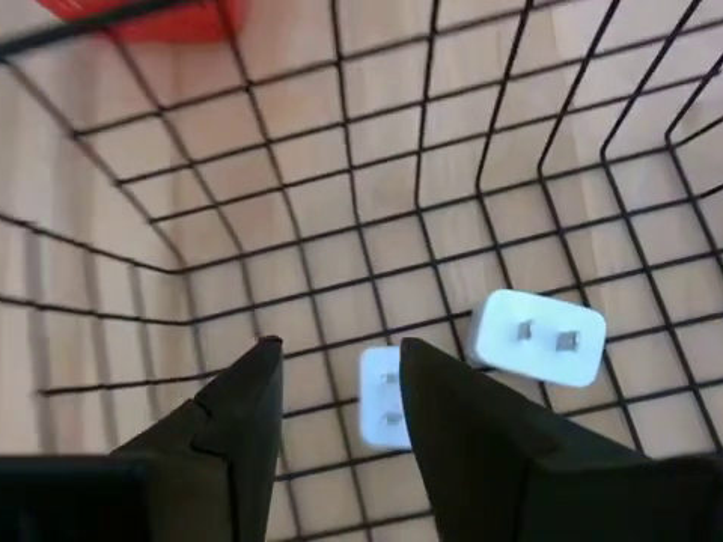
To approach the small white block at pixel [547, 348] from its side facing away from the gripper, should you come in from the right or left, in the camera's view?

Right.

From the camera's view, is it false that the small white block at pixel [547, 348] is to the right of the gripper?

No.

